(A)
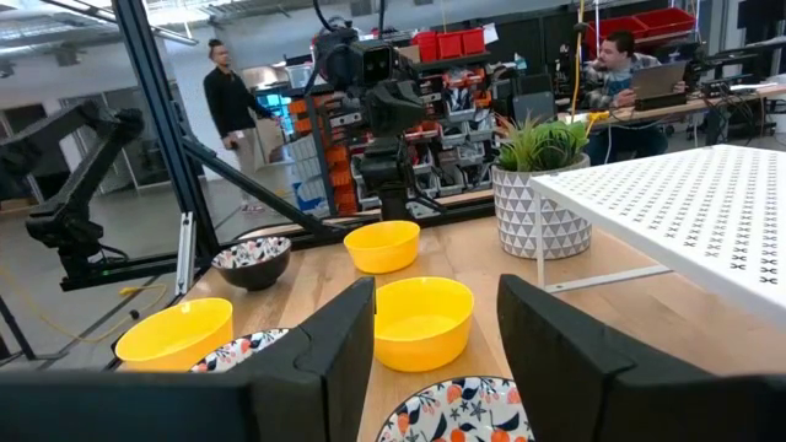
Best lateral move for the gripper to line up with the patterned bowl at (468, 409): right.
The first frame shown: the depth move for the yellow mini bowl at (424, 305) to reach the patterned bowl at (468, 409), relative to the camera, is closer
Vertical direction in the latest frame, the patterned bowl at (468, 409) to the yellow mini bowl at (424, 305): up.
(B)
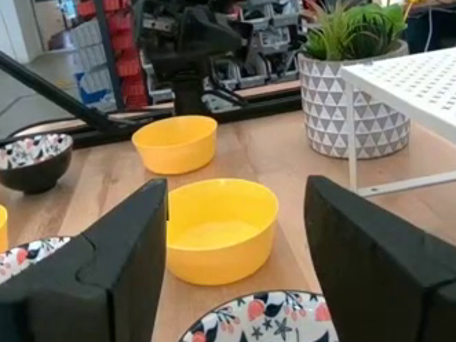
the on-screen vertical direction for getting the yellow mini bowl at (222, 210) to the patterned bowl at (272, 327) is down
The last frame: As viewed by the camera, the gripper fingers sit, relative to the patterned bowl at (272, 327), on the left.
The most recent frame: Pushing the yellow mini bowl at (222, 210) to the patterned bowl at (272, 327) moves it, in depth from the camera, closer
